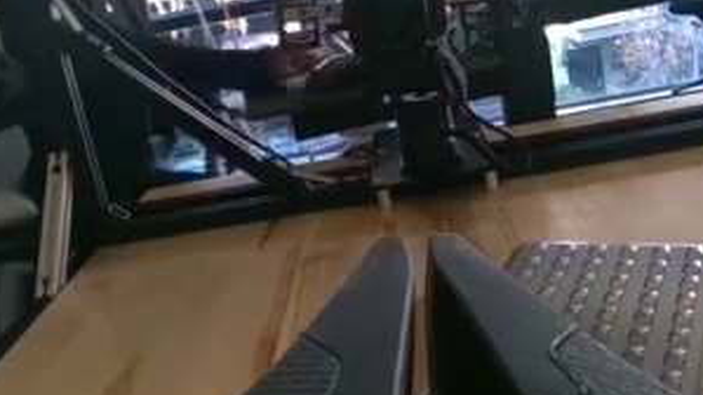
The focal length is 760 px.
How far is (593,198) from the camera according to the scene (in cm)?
69.1

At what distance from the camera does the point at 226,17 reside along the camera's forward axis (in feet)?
11.52

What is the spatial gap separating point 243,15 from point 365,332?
3570mm

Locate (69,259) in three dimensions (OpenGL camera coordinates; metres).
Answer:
(-0.301, -0.066, -0.815)

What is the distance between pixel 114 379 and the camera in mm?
552

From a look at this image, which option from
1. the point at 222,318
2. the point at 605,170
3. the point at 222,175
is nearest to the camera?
the point at 222,318

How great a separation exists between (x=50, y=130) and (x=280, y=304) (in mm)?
356

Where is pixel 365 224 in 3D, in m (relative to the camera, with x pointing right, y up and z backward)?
(0.013, -0.025, -0.752)

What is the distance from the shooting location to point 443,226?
0.70 meters

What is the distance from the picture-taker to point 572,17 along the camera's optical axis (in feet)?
3.53

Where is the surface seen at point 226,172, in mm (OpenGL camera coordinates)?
(-159, 33, -975)

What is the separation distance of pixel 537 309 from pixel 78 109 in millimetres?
779

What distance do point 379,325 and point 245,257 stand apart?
2.160 feet

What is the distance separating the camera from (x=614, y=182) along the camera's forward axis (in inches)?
28.31

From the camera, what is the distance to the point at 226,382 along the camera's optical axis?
20.51 inches

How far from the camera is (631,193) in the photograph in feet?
2.25

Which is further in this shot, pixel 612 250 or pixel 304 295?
pixel 304 295

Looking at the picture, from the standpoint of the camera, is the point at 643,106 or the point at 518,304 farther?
the point at 643,106

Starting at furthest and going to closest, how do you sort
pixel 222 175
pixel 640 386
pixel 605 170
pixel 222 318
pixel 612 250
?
pixel 222 175, pixel 605 170, pixel 222 318, pixel 612 250, pixel 640 386

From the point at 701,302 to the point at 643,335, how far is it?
0.125ft

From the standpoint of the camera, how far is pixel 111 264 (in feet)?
2.57

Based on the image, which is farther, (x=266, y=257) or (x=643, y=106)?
(x=643, y=106)
